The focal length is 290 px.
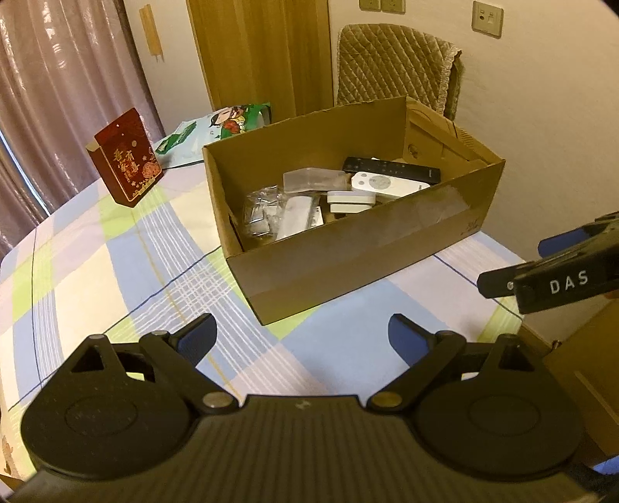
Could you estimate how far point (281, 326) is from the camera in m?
0.31

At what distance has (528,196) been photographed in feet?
2.09

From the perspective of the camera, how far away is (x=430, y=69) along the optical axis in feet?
1.96

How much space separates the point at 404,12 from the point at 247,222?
0.76m

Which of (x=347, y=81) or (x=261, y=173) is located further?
(x=347, y=81)

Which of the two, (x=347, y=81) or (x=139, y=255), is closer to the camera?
(x=139, y=255)

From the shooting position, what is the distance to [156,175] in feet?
1.70

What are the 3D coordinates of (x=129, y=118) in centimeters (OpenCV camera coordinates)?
(-31.3, -23.1, 41.2)

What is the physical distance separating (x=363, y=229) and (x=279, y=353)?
0.512 ft

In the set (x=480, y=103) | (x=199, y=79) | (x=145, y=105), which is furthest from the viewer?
(x=145, y=105)

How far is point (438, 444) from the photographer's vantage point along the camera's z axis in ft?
0.14

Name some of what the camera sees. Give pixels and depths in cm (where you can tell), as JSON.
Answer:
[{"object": "clear plastic case", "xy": [313, 180]}, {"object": "quilted cover", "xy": [399, 65], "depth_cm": 66.8}, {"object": "dark red gift box", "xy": [125, 157], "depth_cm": 43.2}, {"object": "white block", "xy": [349, 201], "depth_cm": 35.3}, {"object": "black remote", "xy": [391, 169], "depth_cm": 40.6}, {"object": "open cardboard box", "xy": [348, 263], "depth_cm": 28.3}]

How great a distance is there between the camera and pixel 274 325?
0.31m

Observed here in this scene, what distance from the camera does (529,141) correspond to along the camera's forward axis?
1.798ft

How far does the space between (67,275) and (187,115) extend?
0.76 meters

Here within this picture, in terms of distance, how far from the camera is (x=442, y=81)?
1.925 ft

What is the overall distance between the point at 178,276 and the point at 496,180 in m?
0.43

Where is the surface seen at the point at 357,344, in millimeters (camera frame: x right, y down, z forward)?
(57, 102, 289)
